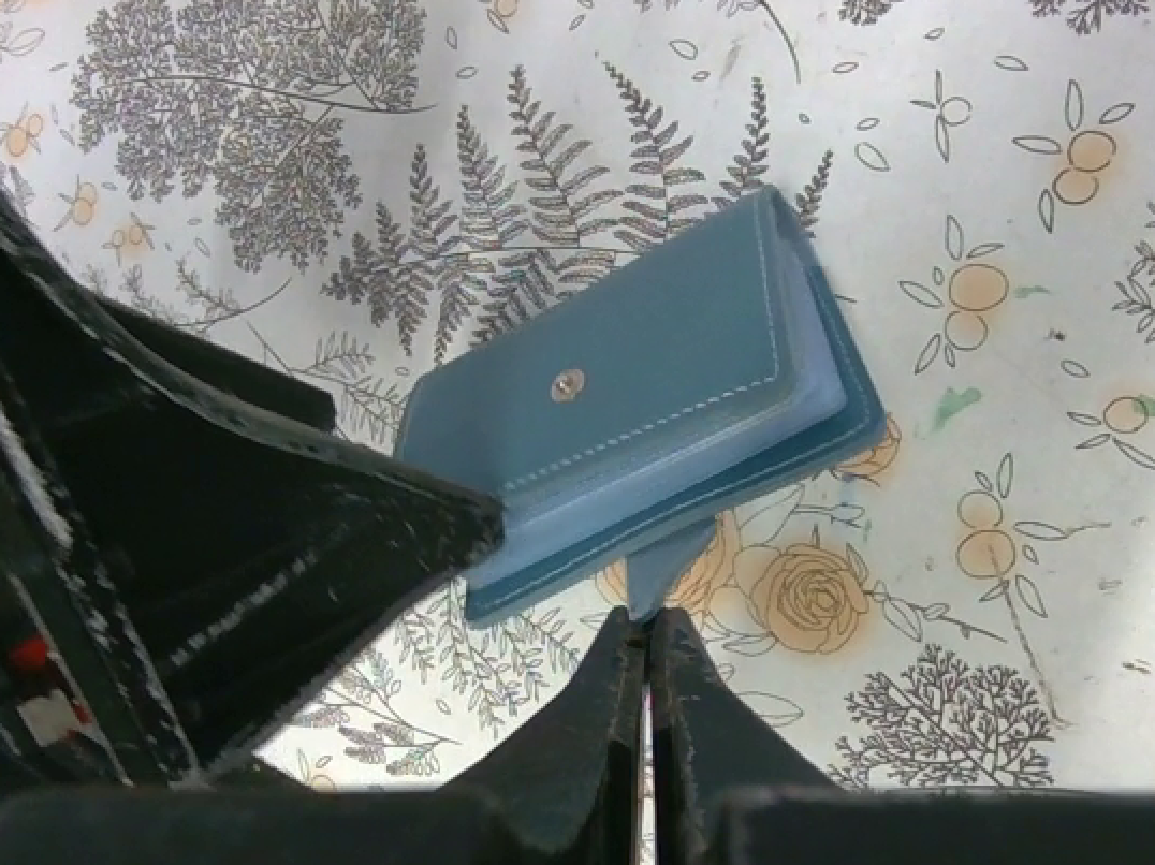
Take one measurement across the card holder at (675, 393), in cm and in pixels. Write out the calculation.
Real size ≈ 8.2 cm
Opposite edges: (500, 498), (838, 310)
Size in pixels = sqrt((838 - 500)^2 + (498 - 310)^2) = 387 px
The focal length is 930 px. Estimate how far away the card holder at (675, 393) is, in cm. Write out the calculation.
Distance = focal length * real size / size in pixels = 930 * 8.2 / 387 = 19.7 cm
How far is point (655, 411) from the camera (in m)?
0.188
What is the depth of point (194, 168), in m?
0.309
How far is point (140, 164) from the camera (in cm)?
31.9
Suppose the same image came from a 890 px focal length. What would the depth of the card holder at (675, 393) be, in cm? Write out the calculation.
Distance = focal length * real size / size in pixels = 890 * 8.2 / 387 = 18.9 cm
